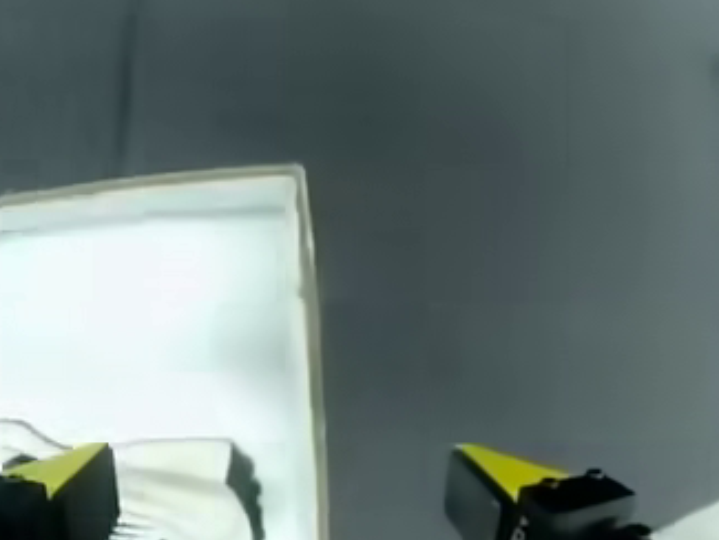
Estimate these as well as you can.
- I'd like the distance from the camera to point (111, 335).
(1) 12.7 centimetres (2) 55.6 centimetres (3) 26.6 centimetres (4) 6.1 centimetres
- 3
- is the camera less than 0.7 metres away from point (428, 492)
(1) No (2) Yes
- 2
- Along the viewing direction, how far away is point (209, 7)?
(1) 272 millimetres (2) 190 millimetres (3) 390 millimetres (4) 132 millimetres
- 1
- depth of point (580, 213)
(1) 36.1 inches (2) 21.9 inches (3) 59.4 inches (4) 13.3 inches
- 4
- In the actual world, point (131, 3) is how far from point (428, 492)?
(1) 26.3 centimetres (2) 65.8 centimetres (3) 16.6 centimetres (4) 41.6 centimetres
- 4
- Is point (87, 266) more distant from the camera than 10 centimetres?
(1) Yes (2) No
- 1
